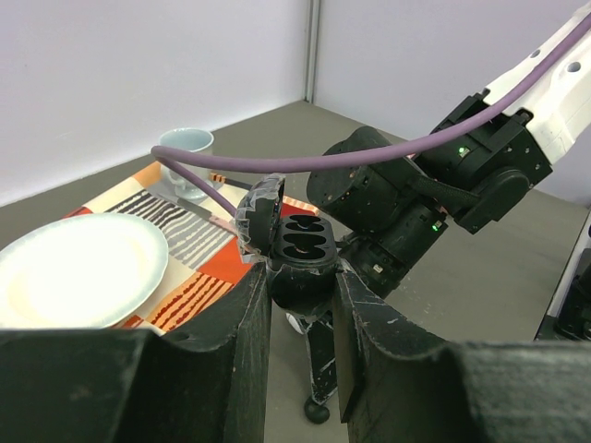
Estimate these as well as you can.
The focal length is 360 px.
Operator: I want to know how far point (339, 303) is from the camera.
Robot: Depth: 10 cm.
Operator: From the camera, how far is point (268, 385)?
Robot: 37 cm.
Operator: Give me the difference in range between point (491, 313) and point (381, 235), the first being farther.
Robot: Around 16 cm, I think.
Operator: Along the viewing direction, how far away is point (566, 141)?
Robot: 25 cm or so.
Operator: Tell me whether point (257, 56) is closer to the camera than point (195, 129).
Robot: No.
